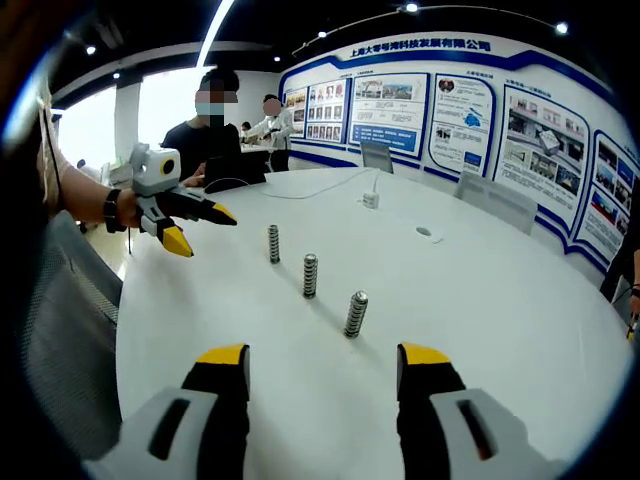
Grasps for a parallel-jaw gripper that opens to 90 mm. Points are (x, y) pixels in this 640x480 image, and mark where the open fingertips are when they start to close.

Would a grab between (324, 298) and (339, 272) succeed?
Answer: No

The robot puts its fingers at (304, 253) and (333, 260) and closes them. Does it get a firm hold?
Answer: No

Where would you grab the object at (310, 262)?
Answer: [[289, 270], [332, 285]]

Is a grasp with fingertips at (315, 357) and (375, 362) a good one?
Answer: No

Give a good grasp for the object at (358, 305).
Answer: [[337, 326], [369, 307]]

